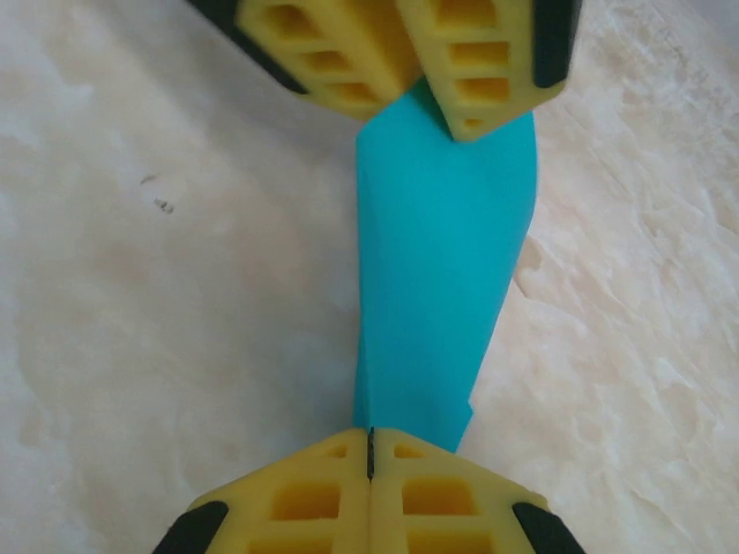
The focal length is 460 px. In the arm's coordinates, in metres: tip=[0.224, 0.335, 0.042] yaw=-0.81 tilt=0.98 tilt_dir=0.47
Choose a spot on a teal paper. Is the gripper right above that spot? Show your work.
Teal paper: pixel (417, 381)
Where the gripper would land: (320, 467)
Offset right in the picture ≈ 0.023 m
Offset up in the picture ≈ 0.022 m
Picture right, in the arm's axes = (cos(yaw), sin(yaw)) = (cos(-0.81), sin(-0.81)) = (0.689, -0.724)
Picture up, in the arm's axes = (-sin(yaw), cos(yaw)) = (0.724, 0.689)
Move = offset right · picture right + offset up · picture up = 0.023 · (0.689, -0.724) + 0.022 · (0.724, 0.689) = (0.032, -0.001) m
Goal = tip + move = (0.224, 0.335) + (0.032, -0.001) = (0.256, 0.334) m
Length of the move = √(0.032² + (-0.001)²) = 0.032 m
Lined up (within 0.02 m)? 0.032 ≥ 0.02, so no
